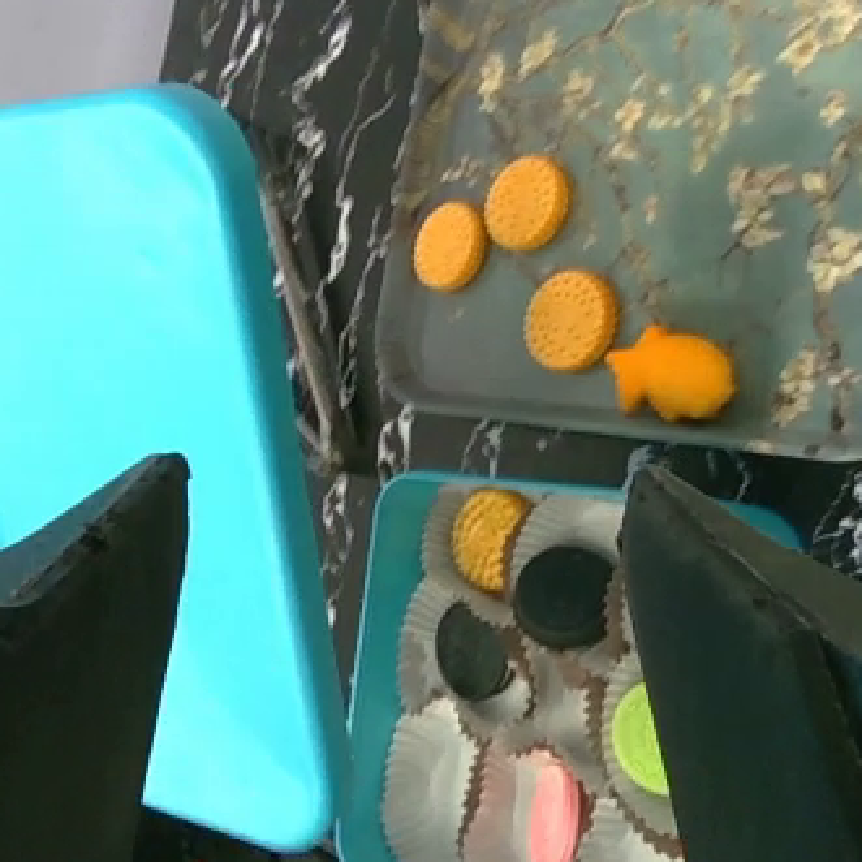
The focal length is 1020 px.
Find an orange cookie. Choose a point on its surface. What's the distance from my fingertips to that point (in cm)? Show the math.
Where the fingertips would meet: at (393, 482), depth: about 14.9 cm
Orange cookie: at (571, 313), depth: about 47.0 cm
Ahead = object depth - fingertip depth = 47.0 - 14.9 = 32.1 cm
Right of the fingertips: about 7.8 cm
Down from the fingertips: about -3.6 cm
Straight-line distance = sqrt(ahead^2 + right^2 + down^2) = sqrt(32.1^2 + 7.8^2 + (-3.6)^2) = 33.2 cm
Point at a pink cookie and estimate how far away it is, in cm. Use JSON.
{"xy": [556, 808], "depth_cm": 41.6}
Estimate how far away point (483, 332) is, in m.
0.526
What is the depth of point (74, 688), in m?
0.101
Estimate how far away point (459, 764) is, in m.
0.460
